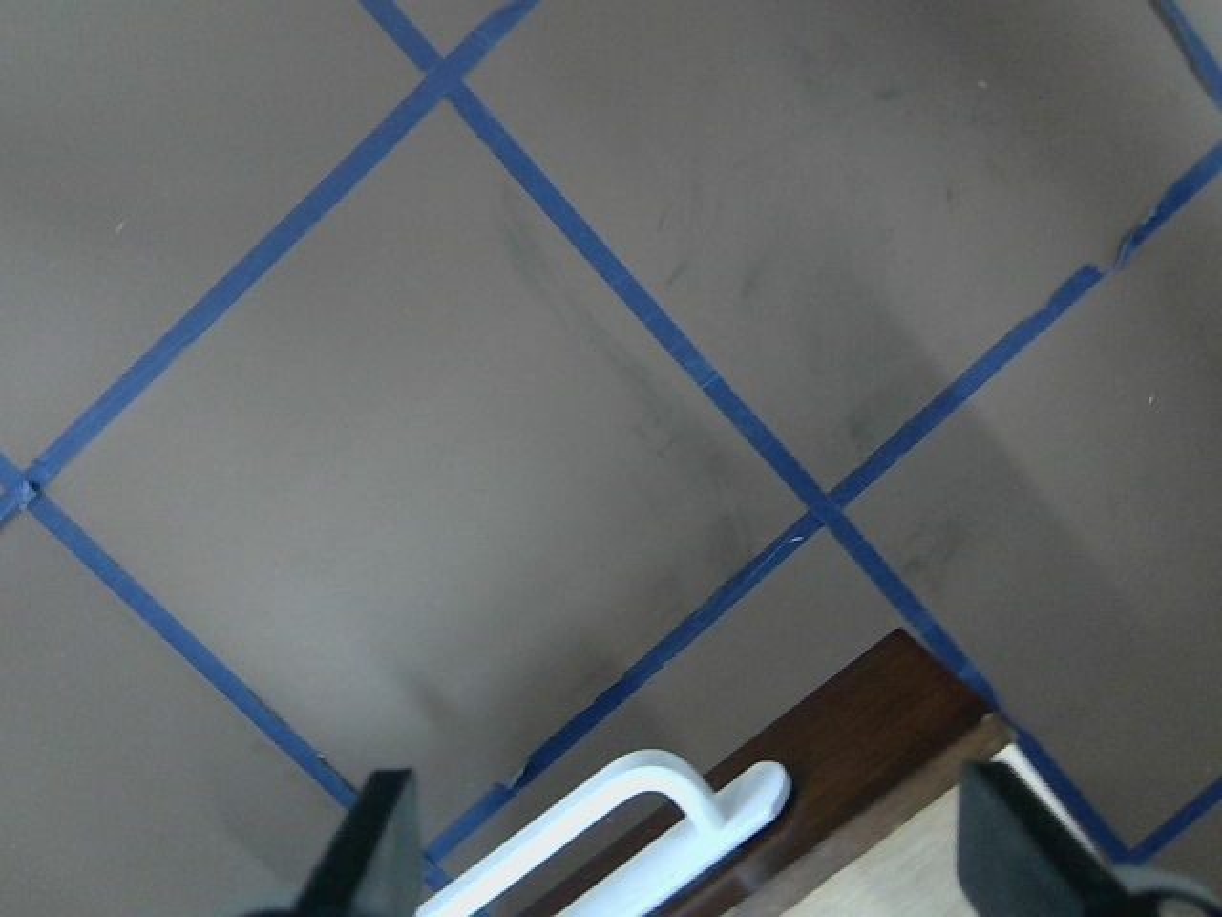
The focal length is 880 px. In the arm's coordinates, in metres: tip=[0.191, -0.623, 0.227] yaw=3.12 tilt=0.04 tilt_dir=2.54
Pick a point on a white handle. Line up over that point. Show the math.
White handle: pixel (728, 816)
Spot straight below the gripper: (624, 530)
Gap right in the picture ≈ 0.022 m
Gap up in the picture ≈ -0.054 m
Picture right, in the arm's axes = (cos(yaw), sin(yaw)) = (cos(3.12), sin(3.12)) = (-1.000, 0.022)
Picture up, in the arm's axes = (-sin(yaw), cos(yaw)) = (-0.022, -1.000)
Move = gap right × picture right + gap up × picture up = 0.022 × (-1.000, 0.022) + (-0.054) × (-0.022, -1.000) = (-0.021, 0.054) m
Goal = tip + move = (0.191, -0.623) + (-0.021, 0.054) = (0.170, -0.569) m
Length of the move = √((-0.021)² + 0.054²) = 0.058 m
Lined up already (within 0.02 m)? 0.058 ≥ 0.02, so no
